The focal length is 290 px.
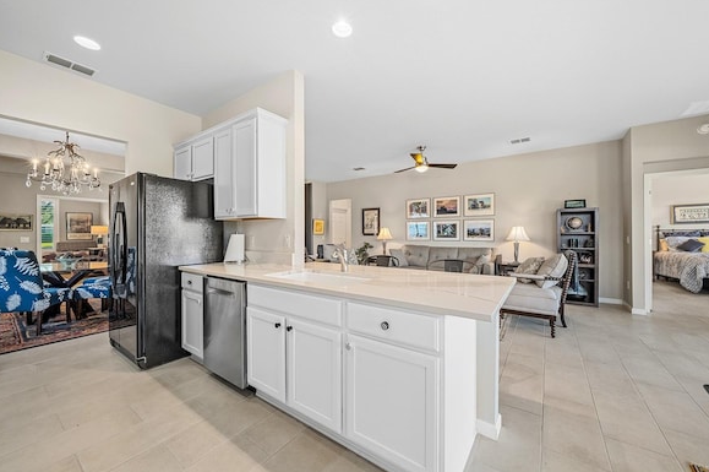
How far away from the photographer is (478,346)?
1682 millimetres

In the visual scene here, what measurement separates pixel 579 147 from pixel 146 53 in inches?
244

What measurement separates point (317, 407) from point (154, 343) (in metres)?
1.84

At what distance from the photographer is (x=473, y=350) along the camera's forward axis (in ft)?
5.25

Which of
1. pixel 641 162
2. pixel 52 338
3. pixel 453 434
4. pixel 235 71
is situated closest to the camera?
pixel 453 434

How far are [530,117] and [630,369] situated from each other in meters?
3.02

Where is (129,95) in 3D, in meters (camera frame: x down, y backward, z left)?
(-1.53, -3.21, 2.42)

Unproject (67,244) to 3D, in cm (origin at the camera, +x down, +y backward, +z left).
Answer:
(22, -823, 778)

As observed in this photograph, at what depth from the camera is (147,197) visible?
2545 mm

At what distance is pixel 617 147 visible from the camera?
4.60 metres

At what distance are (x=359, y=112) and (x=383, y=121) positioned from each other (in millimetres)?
480

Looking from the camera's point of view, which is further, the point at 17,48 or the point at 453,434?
the point at 17,48

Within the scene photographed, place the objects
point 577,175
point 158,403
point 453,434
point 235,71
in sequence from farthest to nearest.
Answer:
point 577,175
point 235,71
point 158,403
point 453,434

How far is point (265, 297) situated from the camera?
1.96m

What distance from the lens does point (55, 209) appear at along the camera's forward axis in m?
7.80

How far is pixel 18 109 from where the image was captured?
2.62 m

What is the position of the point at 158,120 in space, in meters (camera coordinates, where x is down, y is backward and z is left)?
(-1.34, -3.44, 2.26)

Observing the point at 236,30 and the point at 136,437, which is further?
the point at 236,30

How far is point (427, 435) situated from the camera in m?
1.25

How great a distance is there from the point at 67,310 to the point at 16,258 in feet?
3.91

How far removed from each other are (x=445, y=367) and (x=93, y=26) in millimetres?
3253

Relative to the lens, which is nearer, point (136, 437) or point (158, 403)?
point (136, 437)

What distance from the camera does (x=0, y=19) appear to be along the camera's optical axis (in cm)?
214
